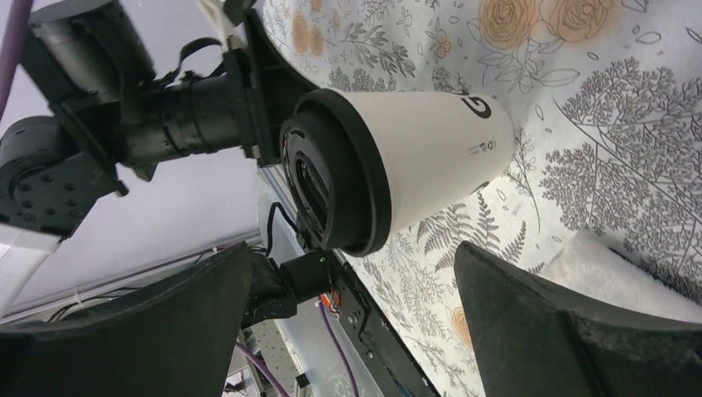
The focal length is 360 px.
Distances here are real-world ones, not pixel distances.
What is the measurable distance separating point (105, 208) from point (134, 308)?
665mm

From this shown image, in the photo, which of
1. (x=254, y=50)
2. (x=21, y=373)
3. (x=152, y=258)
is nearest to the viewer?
(x=21, y=373)

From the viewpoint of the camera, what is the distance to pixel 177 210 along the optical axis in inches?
27.71

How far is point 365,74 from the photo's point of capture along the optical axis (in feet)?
1.090

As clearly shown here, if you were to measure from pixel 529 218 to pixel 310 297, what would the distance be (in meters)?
0.347

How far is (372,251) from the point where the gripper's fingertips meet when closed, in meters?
0.030

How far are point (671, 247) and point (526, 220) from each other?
2.91 inches

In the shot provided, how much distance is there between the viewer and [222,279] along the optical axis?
0.378ft

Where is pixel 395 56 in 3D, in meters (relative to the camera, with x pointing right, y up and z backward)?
(0.033, 0.119, -0.290)

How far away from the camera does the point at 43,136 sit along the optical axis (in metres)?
0.246

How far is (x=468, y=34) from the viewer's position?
226 millimetres

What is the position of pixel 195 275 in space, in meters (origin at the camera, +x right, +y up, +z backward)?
(-0.046, -0.021, -0.103)

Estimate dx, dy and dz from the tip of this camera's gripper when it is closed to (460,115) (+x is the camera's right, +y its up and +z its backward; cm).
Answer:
(5.9, 6.6, -4.5)

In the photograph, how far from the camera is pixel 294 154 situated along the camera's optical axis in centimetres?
18.7

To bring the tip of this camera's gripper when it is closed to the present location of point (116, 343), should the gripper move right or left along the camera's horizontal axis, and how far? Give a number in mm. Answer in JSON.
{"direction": "left", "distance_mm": 43}

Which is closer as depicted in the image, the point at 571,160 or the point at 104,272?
the point at 571,160

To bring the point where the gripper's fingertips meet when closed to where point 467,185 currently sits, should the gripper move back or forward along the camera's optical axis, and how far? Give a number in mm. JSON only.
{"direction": "forward", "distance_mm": 51}

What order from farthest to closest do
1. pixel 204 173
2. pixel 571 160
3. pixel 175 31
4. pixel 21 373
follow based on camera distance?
1. pixel 204 173
2. pixel 175 31
3. pixel 571 160
4. pixel 21 373

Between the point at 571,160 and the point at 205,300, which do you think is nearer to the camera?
the point at 205,300

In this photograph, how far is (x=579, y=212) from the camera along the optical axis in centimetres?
19.7

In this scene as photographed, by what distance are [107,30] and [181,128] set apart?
72mm

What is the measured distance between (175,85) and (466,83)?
209mm

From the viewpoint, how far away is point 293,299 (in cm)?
47.1

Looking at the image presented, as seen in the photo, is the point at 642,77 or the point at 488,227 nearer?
the point at 642,77

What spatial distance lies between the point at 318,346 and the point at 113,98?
0.590 m

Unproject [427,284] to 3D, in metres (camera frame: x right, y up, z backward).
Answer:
(0.069, -0.077, -0.337)

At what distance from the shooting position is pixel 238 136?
27.4 centimetres
